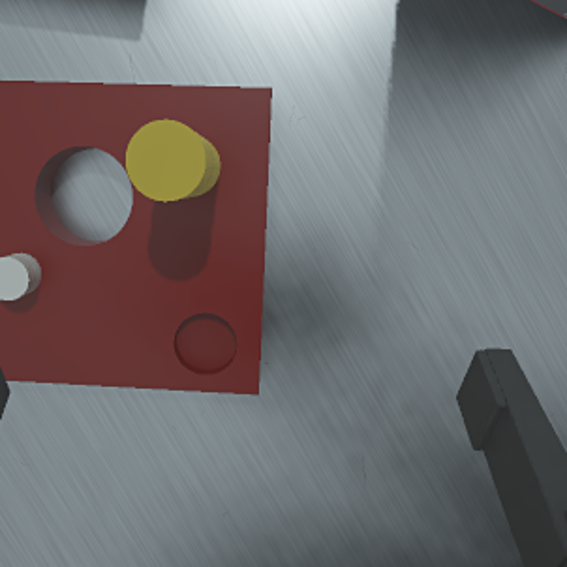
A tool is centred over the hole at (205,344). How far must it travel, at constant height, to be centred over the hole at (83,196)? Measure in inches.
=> 3.3
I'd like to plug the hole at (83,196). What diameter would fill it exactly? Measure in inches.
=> 1.7
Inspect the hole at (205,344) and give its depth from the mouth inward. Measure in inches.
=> 0.3
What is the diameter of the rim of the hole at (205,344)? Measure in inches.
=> 1.1
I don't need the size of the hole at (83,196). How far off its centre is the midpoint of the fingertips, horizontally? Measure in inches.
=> 3.2
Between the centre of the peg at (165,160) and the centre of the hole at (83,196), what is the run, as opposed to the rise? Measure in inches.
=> 1.9
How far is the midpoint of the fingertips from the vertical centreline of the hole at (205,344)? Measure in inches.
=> 1.3
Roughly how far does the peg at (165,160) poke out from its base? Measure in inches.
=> 2.4
